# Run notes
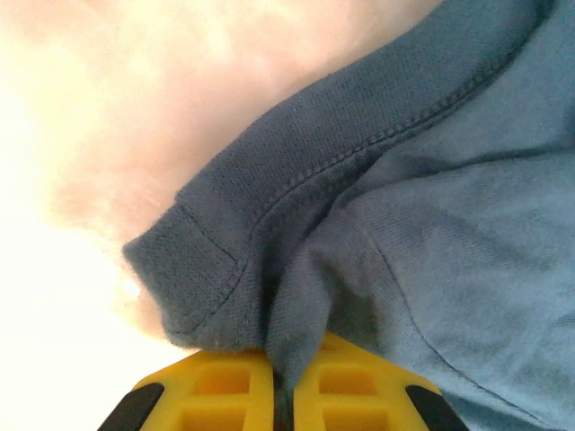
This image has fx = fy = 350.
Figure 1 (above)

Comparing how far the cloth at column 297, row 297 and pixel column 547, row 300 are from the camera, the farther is pixel column 547, row 300.
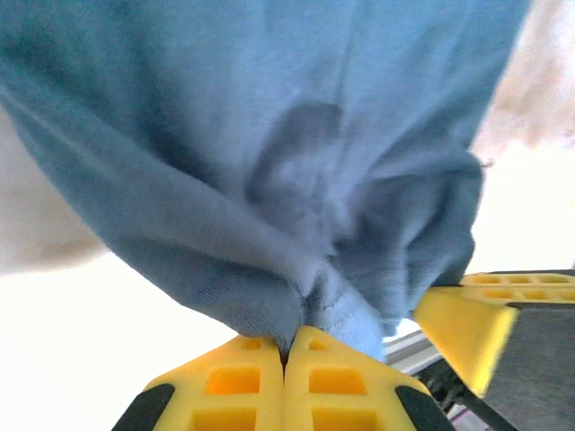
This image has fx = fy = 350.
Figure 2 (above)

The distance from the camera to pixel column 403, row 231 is 6 in.
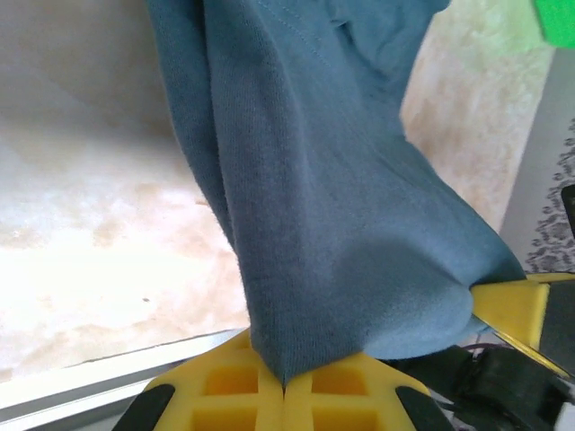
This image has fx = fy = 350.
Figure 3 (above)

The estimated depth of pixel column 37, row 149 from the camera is 5 in.
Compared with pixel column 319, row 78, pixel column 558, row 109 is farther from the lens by 16 in.
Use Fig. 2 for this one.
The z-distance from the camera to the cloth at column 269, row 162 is 5 in.
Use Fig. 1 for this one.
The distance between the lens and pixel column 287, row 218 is 3 in.
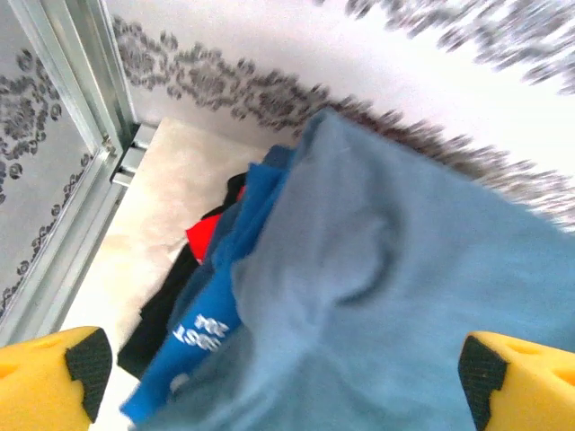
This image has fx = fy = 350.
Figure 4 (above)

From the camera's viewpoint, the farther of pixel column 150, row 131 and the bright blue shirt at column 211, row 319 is pixel column 150, row 131.
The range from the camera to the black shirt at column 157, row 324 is 10 in.
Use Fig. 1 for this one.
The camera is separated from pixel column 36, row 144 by 3 in.
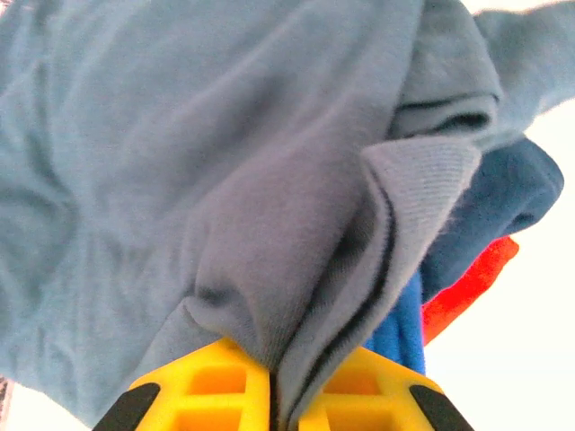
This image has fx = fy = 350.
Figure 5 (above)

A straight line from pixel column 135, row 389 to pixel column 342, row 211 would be 2 in long.
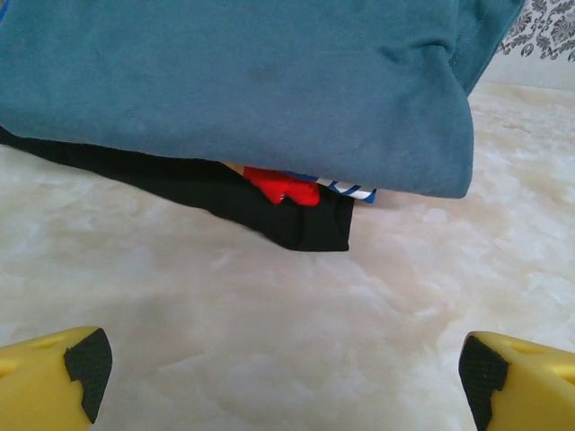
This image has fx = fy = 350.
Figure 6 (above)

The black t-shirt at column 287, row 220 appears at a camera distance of 8 in.
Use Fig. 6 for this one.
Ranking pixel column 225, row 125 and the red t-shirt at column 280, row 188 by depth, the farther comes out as the red t-shirt at column 280, row 188.
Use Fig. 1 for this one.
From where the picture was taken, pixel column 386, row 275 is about 4 in away.
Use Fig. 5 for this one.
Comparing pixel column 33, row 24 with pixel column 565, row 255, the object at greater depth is pixel column 565, row 255.
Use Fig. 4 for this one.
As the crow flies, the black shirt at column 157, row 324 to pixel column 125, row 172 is 6 in.
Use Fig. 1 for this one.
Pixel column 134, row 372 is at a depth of 4 in.
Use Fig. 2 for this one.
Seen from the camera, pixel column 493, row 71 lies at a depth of 7 in.
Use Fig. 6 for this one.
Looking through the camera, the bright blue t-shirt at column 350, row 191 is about 7 in away.
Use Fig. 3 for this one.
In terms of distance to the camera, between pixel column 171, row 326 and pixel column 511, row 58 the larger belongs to pixel column 511, row 58.
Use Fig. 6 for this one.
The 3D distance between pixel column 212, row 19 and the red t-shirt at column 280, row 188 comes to 4 in.
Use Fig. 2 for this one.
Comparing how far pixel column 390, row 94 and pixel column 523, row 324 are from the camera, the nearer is pixel column 523, row 324.
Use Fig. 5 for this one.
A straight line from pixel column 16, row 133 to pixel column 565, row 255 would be 12 in long.
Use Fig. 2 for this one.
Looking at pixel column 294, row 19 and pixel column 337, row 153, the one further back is pixel column 337, row 153.
